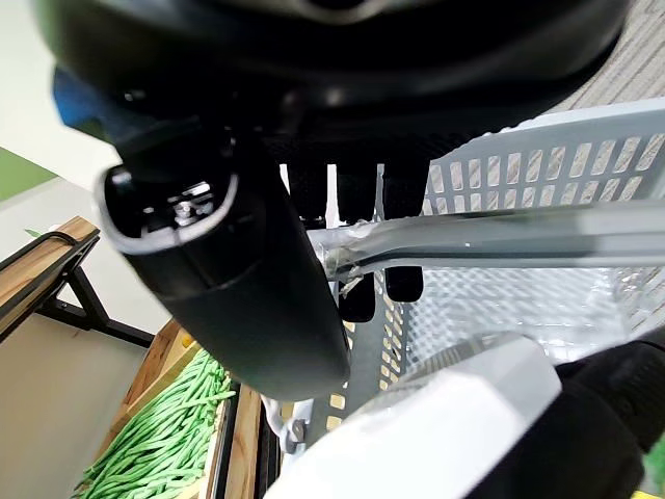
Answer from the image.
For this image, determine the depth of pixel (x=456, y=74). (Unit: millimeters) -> Depth: 48 mm.
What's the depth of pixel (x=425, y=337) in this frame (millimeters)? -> It's 372 mm away.
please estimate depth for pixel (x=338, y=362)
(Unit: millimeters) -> Estimated at 78 mm.
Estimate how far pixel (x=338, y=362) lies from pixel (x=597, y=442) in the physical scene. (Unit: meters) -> Looks like 0.070 m.
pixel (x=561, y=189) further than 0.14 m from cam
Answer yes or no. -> Yes
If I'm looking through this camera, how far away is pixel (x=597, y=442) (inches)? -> That's 3.1 in.
